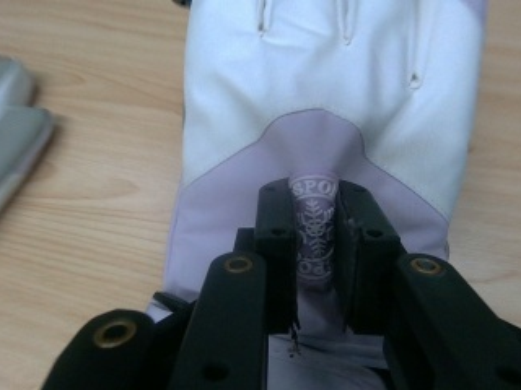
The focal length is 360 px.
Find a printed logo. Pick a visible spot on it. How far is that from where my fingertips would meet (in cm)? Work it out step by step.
Where the fingertips would meet: at (304, 215), depth ~ 11.2 cm
Printed logo: at (315, 236), depth ~ 9.3 cm
Ahead = object depth - fingertip depth = 9.3 - 11.2 = -1.9 cm
Right of the fingertips ~ 0.1 cm
Down from the fingertips ~ 0.4 cm
Total distance = sqrt(ahead**2 + right**2 + down**2) = sqrt((-1.9)**2 + 0.1**2 + 0.4**2) = 1.9 cm
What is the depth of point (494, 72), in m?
0.205
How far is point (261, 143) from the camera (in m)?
0.101
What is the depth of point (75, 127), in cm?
20.4
